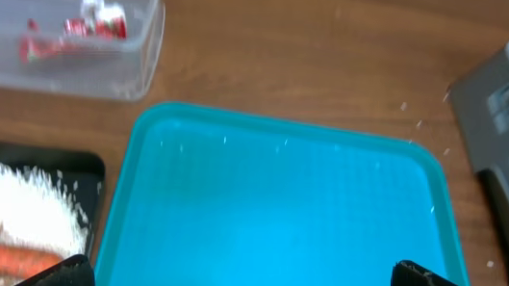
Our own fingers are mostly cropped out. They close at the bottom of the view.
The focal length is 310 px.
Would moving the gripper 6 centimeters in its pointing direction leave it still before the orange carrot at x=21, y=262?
yes
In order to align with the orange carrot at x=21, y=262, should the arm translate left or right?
left
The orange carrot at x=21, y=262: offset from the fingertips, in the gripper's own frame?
20.0 centimeters left, 13.3 centimeters down and 14.0 centimeters forward
